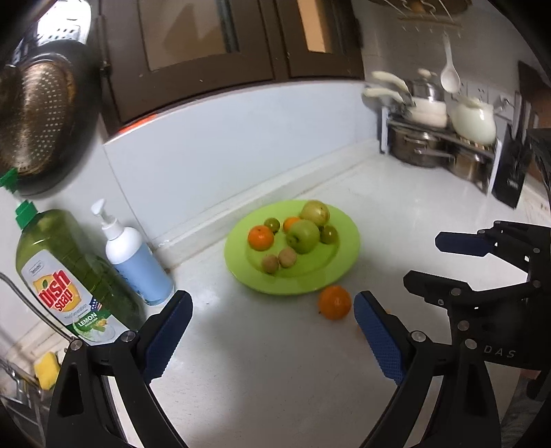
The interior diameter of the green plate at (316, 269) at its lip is 19.6 centimetres.
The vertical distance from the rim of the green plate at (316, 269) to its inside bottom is 1.5 centimetres.
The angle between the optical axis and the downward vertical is 53 deg.
